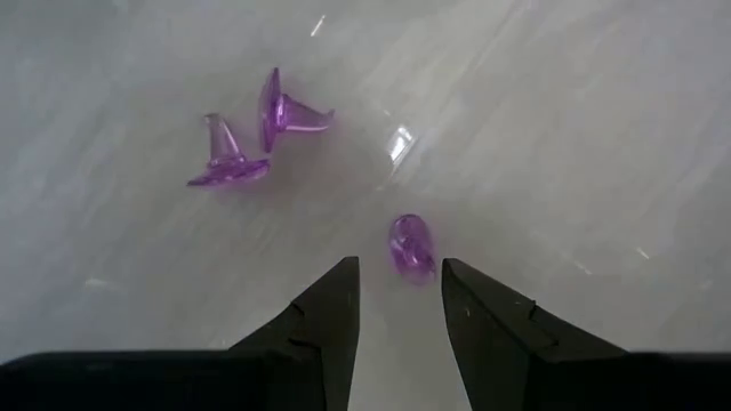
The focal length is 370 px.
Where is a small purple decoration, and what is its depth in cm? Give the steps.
Pixel: (410, 244)
Edge pixels: (404, 215), (419, 282)
Apparent span = sqrt((419 - 404)^2 + (282 - 215)^2) = 69 px
Physical span ≈ 2.4 cm
Distance = focal length * physical span / apparent span = 370 * 2.4 / 69 = 12.9 cm
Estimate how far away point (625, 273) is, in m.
0.14
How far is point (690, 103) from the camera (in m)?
0.14
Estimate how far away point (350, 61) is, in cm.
11.6
